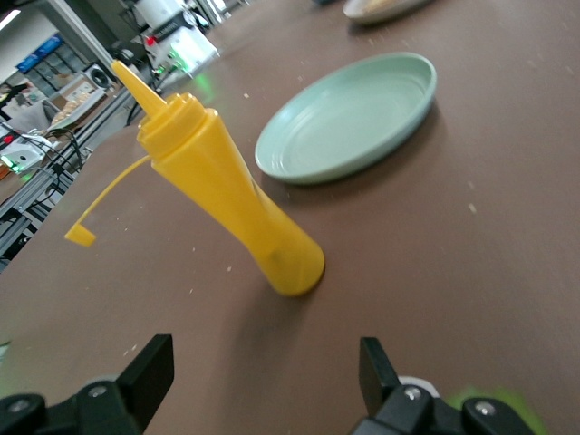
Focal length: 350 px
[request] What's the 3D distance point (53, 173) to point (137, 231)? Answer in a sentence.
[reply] Measured point to point, point (53, 173) and point (137, 231) are 124.0 centimetres apart.
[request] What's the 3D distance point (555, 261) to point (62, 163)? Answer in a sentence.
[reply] Measured point to point, point (555, 261) and point (62, 163) are 171.6 centimetres apart.
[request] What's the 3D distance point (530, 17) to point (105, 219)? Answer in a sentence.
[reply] Measured point to point, point (530, 17) and point (105, 219) are 61.9 centimetres apart.
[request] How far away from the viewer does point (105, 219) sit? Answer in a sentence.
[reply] The distance from the camera to point (105, 219) is 56.6 centimetres.
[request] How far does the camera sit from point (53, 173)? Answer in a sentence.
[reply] Point (53, 173) sits 142.3 centimetres from the camera.
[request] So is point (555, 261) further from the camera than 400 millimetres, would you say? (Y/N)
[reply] N.
